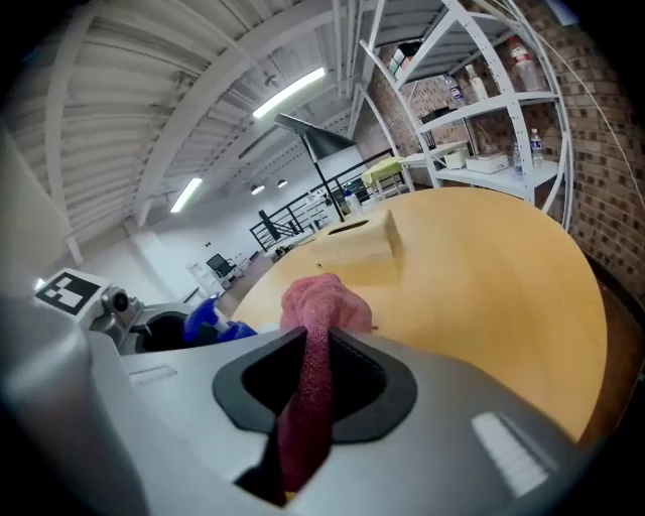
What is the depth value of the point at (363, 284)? About 12.4 inches
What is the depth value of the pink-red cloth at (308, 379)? About 3.3 inches
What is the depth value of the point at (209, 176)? About 127.1 inches
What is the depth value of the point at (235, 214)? About 193.0 inches
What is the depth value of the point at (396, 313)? About 8.5 inches
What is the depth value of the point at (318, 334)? About 3.7 inches
